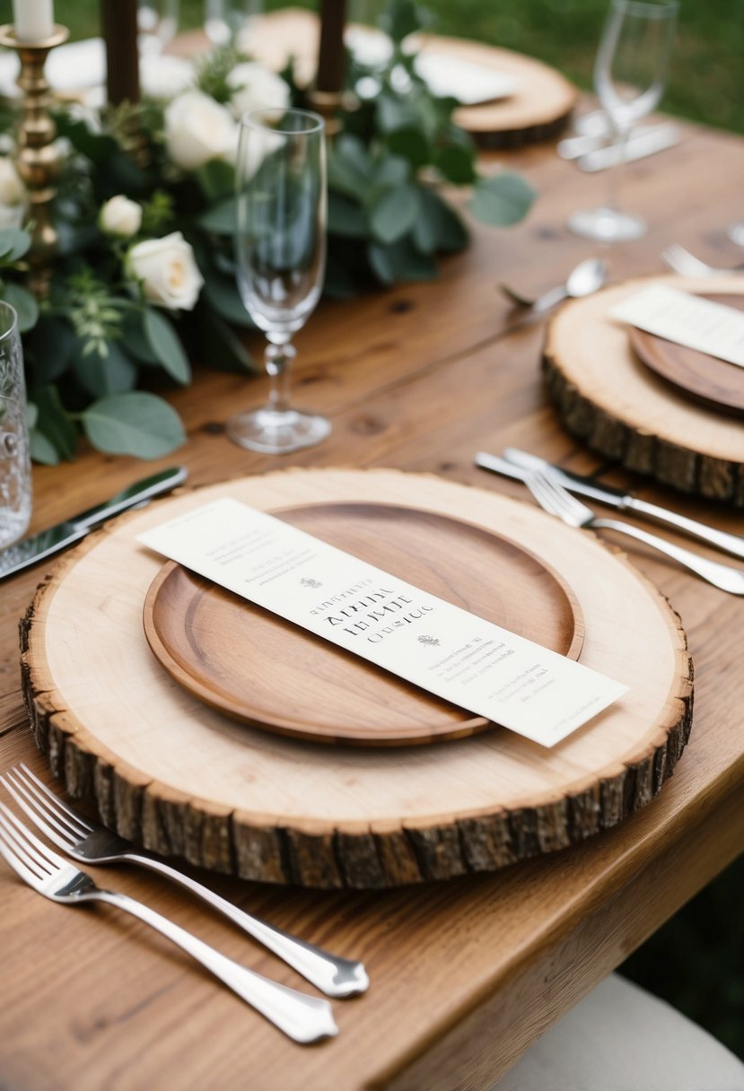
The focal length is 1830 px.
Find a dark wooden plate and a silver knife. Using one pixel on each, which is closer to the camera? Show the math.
Dark wooden plate: at (328, 673), depth ≈ 89.6 cm
Silver knife: at (632, 148), depth ≈ 184.9 cm
Depths: 89.6 < 184.9
Closer: dark wooden plate
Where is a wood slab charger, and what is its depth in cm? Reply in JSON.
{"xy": [344, 786], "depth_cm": 83.8}
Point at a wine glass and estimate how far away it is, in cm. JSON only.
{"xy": [279, 261], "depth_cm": 114.3}
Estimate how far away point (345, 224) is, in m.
1.404
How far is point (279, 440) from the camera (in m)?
1.202
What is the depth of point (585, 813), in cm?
84.8
